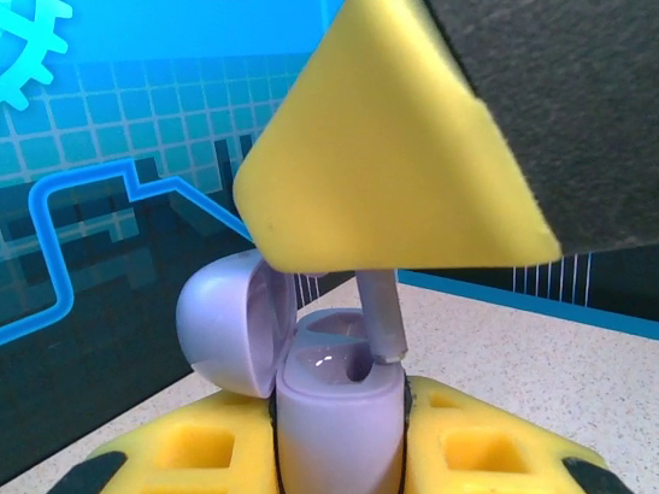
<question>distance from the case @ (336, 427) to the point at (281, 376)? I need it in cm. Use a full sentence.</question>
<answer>The 3D distance between the case @ (336, 427) and the point at (281, 376) comes to 1.2 cm.</answer>
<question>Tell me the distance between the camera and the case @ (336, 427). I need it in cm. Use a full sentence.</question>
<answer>The camera sees the case @ (336, 427) at a depth of 6.8 cm.</answer>
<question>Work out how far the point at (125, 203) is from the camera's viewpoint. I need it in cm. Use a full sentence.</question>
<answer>In this image, the depth of the point at (125, 203) is roughly 54.8 cm.</answer>
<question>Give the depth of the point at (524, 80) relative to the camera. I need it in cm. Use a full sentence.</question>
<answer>The point at (524, 80) lies at roughly 4.2 cm from the camera.</answer>
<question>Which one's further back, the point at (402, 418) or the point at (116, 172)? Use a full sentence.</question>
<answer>Comparing the point at (116, 172) and the point at (402, 418), the more distant object is the point at (116, 172).</answer>
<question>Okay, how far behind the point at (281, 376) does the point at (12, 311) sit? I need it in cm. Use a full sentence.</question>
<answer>From the camera, the point at (12, 311) is more distant than the point at (281, 376) by 40.4 cm.</answer>
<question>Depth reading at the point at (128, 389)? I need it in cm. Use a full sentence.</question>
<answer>The z-distance from the camera to the point at (128, 389) is 58.0 cm.</answer>
